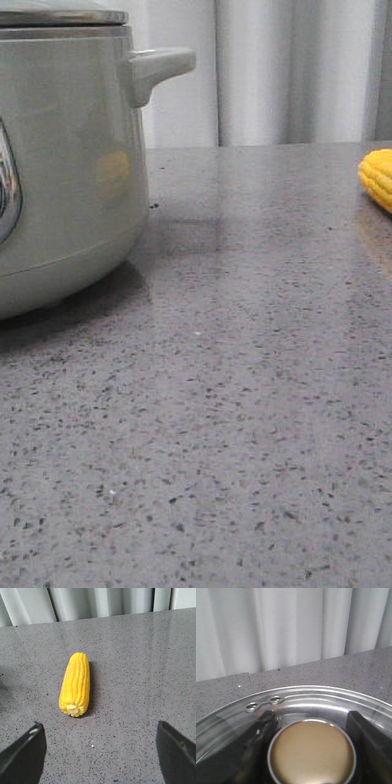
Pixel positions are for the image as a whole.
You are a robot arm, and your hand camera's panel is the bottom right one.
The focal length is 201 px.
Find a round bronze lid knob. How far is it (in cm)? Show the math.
Pixel: (312, 753)
Edges: (267, 751), (355, 751)
Size in pixels = 355 − 267 = 88 px
True size ≈ 3.7 cm
Distance = focal length × true size ÷ size in pixels = 201 × 3.7 ÷ 88 = 8.5 cm
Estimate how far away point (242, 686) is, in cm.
45.0
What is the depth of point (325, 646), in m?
0.567
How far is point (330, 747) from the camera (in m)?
0.087
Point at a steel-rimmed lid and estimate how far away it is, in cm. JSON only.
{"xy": [314, 700], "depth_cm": 21.8}
